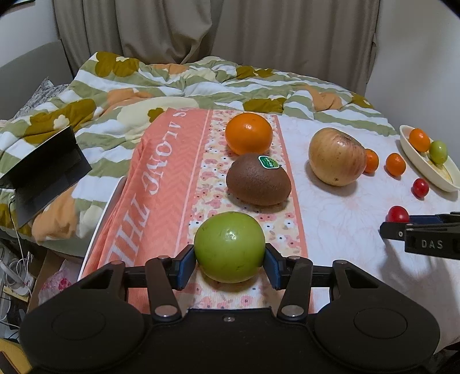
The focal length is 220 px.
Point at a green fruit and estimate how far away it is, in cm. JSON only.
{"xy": [229, 243], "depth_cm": 12.8}
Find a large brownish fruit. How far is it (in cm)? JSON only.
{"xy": [256, 185], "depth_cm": 19.3}
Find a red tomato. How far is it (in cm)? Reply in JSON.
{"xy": [396, 215], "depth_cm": 19.1}
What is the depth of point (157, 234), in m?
0.186
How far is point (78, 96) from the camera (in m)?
0.703
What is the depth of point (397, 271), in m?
0.167
